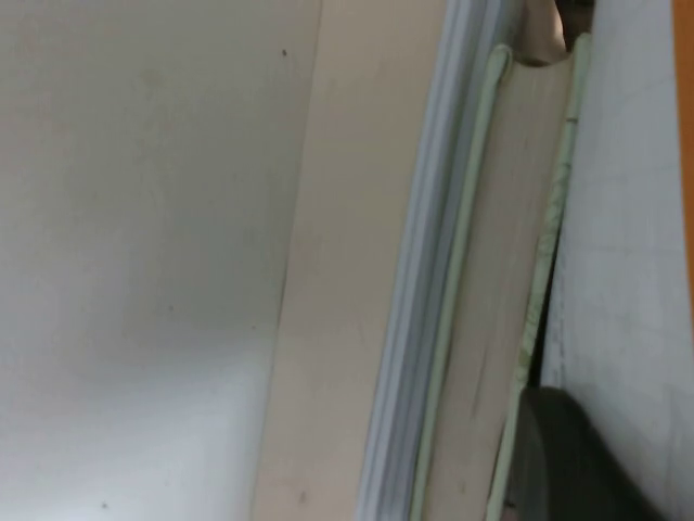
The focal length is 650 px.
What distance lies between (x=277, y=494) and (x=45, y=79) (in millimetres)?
135

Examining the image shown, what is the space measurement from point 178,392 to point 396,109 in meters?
0.09

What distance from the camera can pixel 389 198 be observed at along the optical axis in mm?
172

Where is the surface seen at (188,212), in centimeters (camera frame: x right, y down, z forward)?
(-3.2, -1.2, 13.7)

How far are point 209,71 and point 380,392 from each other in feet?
0.29

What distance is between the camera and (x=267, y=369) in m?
0.19

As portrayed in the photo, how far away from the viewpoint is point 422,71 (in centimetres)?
16.5

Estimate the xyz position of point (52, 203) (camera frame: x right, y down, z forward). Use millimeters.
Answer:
(-45, -10, 103)

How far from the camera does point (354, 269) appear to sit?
0.18 m

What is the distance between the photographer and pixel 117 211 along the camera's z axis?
0.385 ft

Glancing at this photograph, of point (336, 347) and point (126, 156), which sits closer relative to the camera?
point (126, 156)

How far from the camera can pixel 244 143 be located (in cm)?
15.3

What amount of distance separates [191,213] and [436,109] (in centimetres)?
6.3

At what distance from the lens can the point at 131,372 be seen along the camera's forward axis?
0.13 metres

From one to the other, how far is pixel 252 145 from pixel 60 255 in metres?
0.06

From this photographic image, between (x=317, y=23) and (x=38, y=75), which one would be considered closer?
(x=38, y=75)

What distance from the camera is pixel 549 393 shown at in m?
0.11

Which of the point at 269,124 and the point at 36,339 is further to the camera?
the point at 269,124

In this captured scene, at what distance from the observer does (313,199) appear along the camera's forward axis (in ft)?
0.60

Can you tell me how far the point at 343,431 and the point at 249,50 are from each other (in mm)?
102

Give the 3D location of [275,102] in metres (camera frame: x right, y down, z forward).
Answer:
(-0.017, -0.042, 0.163)
